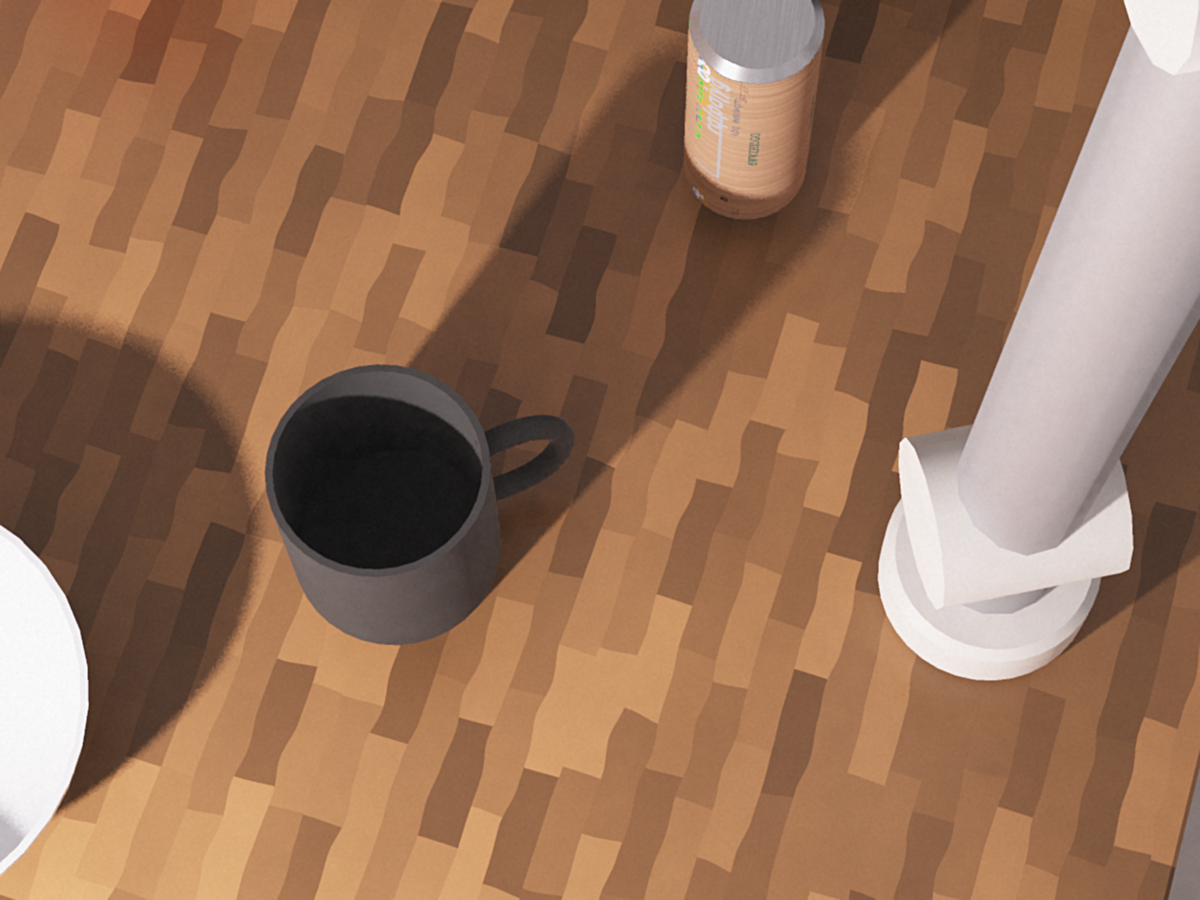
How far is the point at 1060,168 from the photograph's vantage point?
1207mm

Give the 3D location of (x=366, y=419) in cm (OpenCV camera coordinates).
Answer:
(-9.4, -1.2, 112.4)

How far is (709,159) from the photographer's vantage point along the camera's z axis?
1154 millimetres

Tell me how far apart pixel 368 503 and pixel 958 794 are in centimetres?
27.0

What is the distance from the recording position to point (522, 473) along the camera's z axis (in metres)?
1.13

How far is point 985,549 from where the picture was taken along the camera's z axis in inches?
40.26

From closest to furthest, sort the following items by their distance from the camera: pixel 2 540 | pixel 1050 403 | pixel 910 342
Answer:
pixel 1050 403
pixel 2 540
pixel 910 342

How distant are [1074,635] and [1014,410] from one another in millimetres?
239

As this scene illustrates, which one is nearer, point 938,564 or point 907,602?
point 938,564

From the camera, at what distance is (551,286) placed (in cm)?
119.1

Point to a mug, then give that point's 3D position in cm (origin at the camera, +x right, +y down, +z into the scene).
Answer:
[396, 499], at (-8.5, 2.1, 115.4)

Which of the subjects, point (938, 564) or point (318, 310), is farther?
point (318, 310)

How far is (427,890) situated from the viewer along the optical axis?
1102 mm

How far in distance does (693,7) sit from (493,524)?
0.716 ft

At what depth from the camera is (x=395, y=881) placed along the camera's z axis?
1104mm

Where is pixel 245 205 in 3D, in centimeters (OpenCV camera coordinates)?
(-15.4, -10.6, 120.6)

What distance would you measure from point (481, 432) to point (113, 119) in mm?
266

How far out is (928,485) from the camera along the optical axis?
40.28 inches
